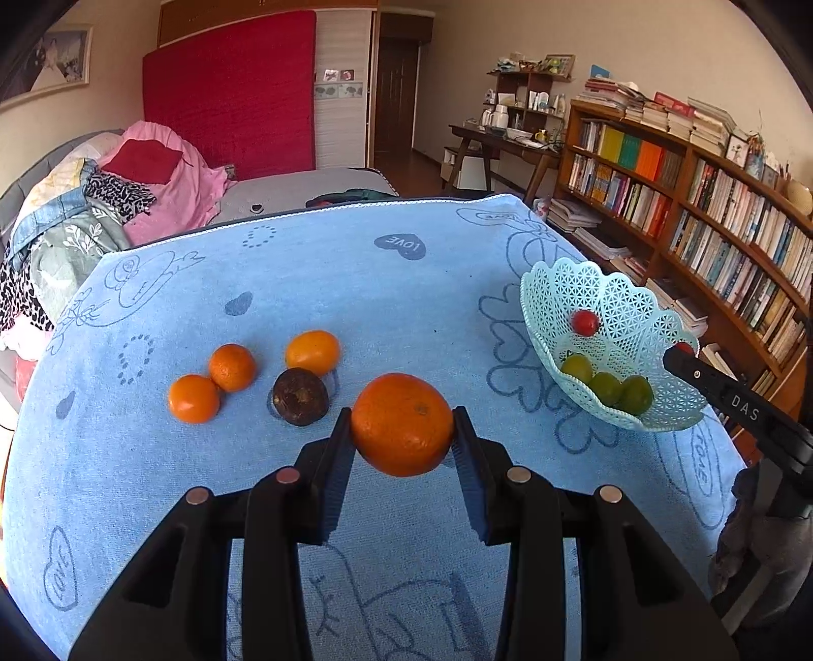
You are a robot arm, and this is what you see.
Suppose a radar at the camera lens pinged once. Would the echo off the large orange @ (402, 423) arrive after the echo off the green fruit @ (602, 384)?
no
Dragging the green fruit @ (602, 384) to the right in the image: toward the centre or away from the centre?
away from the centre
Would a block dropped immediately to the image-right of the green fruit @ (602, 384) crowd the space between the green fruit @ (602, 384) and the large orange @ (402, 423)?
no
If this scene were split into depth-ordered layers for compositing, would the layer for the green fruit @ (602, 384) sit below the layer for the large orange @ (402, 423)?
yes
